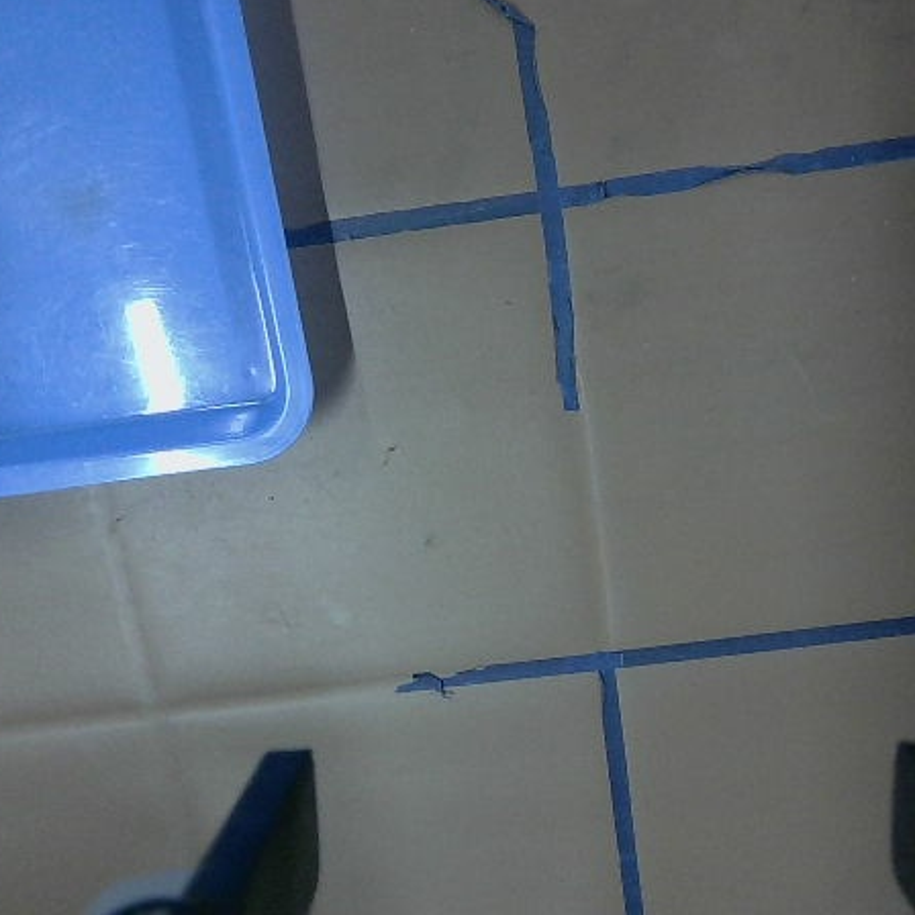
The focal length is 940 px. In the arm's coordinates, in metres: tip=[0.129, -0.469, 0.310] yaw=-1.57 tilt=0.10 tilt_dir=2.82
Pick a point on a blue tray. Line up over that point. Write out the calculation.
Blue tray: at (86, 307)
Going straight down, the gripper lands at: (575, 422)
Error right in the image ≈ -0.237 m
Error up in the image ≈ 0.060 m
Image right, in the arm's axes = (cos(yaw), sin(yaw)) = (cos(-1.57), sin(-1.57)) = (0.001, -1.000)
Image up, in the arm's axes = (-sin(yaw), cos(yaw)) = (1.000, 0.001)
Move = error right × image right + error up × image up = -0.237 × (0.001, -1.000) + 0.060 × (1.000, 0.001) = (0.060, 0.237) m
New position = tip + move = (0.129, -0.469) + (0.060, 0.237) = (0.189, -0.232) m
Length of the move = √(0.060² + 0.237²) = 0.244 m
Lined up to begin with (within 0.02 m)? 0.244 ≥ 0.02, so no
